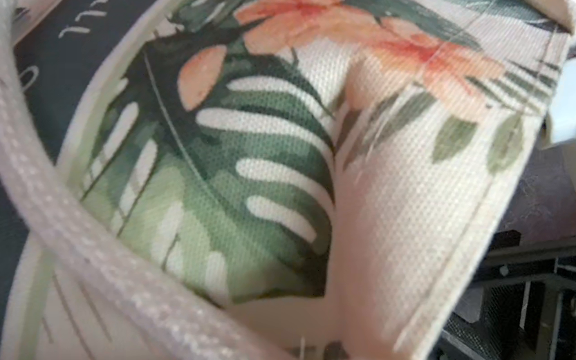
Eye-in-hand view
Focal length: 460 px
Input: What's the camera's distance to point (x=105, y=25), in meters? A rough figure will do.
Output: 0.14 meters
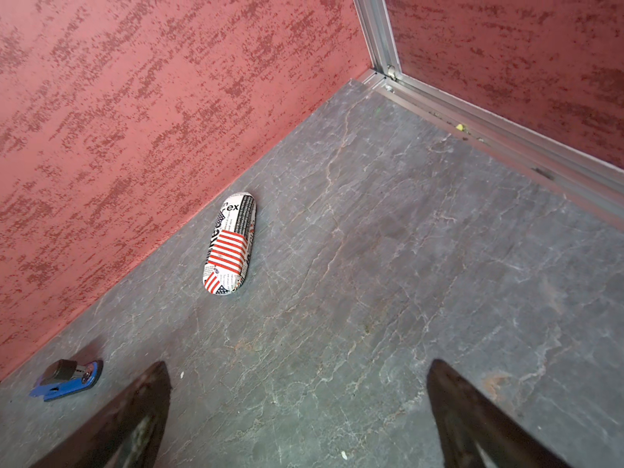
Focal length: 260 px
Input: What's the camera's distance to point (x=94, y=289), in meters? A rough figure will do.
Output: 0.57 meters
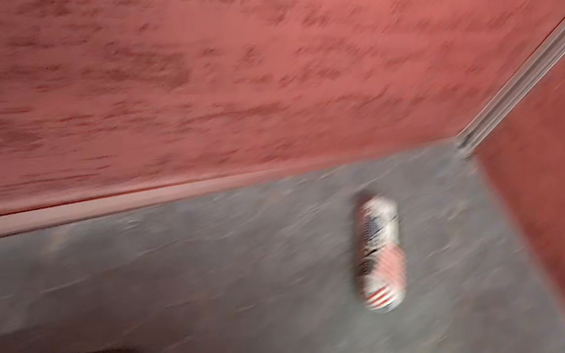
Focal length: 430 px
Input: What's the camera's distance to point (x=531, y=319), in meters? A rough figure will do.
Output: 0.65 meters
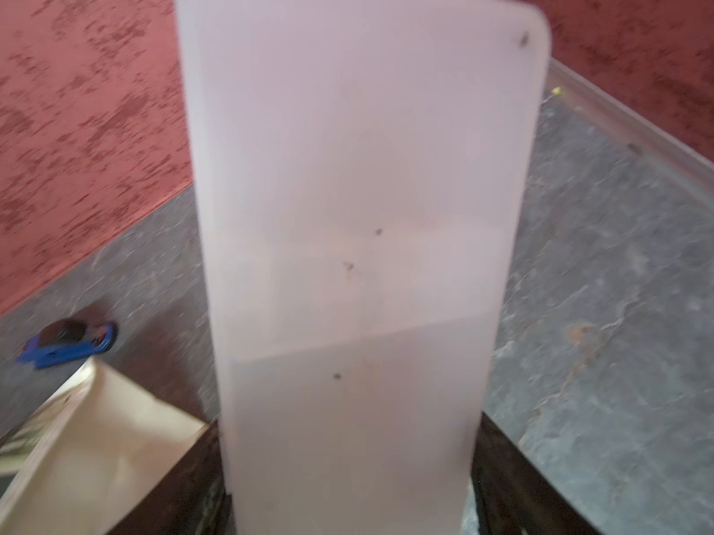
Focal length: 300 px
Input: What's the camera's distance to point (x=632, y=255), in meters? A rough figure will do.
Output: 0.26 meters
